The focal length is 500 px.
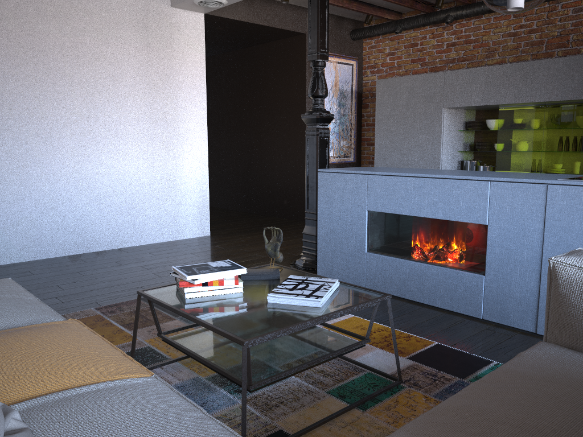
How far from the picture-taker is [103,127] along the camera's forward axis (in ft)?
15.8

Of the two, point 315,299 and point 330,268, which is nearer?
point 315,299

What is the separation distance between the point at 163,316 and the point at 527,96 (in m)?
3.96

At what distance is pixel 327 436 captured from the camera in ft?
5.83

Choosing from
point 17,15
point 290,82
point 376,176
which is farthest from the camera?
point 290,82

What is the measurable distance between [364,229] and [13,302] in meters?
2.22

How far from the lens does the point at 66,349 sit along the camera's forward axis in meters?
1.56

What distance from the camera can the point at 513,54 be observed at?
5604 mm

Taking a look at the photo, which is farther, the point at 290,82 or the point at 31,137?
the point at 290,82

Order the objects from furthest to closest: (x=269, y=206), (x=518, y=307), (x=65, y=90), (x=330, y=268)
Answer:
(x=269, y=206)
(x=65, y=90)
(x=330, y=268)
(x=518, y=307)

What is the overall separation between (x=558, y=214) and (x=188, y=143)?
3.88 m

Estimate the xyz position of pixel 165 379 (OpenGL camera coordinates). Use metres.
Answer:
(-0.55, -0.69, -2.20)

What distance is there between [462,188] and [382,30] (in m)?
4.25

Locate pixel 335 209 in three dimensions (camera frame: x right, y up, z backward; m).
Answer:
(0.33, 0.09, -3.73)

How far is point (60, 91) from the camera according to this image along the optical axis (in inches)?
178

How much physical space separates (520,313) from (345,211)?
53.6 inches

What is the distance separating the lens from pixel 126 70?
4913mm

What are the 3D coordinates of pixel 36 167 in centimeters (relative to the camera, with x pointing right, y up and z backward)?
(-226, 49, -447)

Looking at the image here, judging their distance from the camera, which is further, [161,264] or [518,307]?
[161,264]

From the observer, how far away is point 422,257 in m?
3.23

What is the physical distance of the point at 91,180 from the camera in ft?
15.8

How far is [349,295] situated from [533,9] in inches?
189

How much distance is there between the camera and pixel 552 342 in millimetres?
1692
